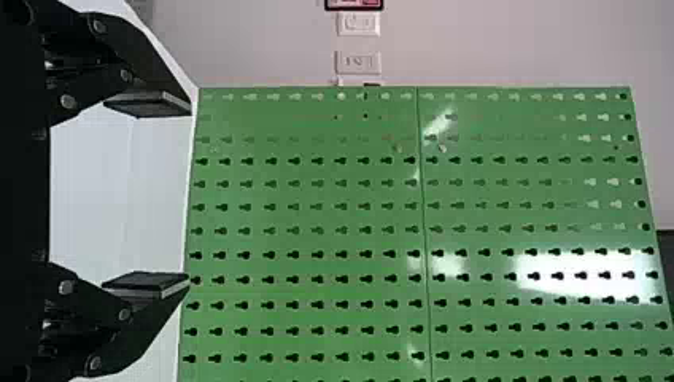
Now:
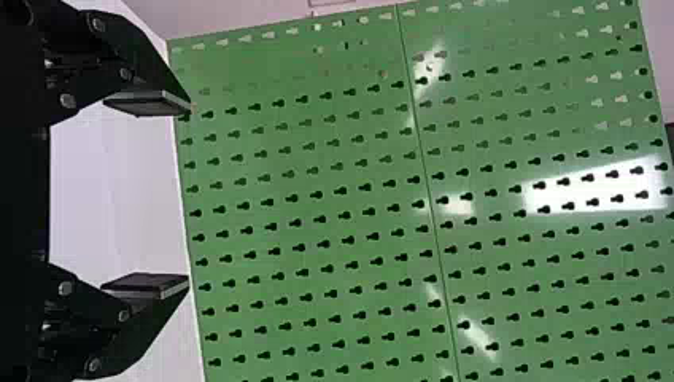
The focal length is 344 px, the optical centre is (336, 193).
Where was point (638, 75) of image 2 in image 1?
[633, 184]
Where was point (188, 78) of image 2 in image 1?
[212, 123]
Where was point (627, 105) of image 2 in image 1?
[621, 211]
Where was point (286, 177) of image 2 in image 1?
[291, 232]
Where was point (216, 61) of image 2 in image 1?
[243, 112]
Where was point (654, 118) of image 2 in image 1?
[646, 227]
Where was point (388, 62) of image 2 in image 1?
[403, 138]
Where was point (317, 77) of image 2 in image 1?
[334, 142]
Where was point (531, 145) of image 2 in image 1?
[529, 236]
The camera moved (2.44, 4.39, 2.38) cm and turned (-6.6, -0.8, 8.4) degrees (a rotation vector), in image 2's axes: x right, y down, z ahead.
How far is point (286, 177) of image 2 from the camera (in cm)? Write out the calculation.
In image 1: (291, 232)
Lens distortion: small
Without the rotation = (291, 232) rotated by (6.6, 0.8, -8.4) degrees = (299, 198)
Disparity in y = 198 − 177 = 21 px
Pixels from centre = 198 − 193 = 5 px
Depth = (focal length × move down − pixels from centre × move ahead) ÷ disparity = (344 × 4.39 − 5 × 2.38) ÷ 21 = (1510.16 − 11.9) ÷ 21 = 1498.26 ÷ 21 = 71.3 cm
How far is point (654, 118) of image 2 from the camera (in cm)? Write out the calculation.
In image 1: (646, 227)
Lens distortion: small
Without the rotation = (646, 227) rotated by (6.6, 0.8, -8.4) degrees = (654, 141)
Disparity in y = 141 − 118 = 23 px
Pixels from centre = 141 − 193 = -52 px
Depth = (focal length × move down − pixels from centre × move ahead) ÷ disparity = (344 × 4.39 − (-52) × 2.38) ÷ 23 = (1510.16 − (-123.76)) ÷ 23 = 1633.92 ÷ 23 = 71.0 cm
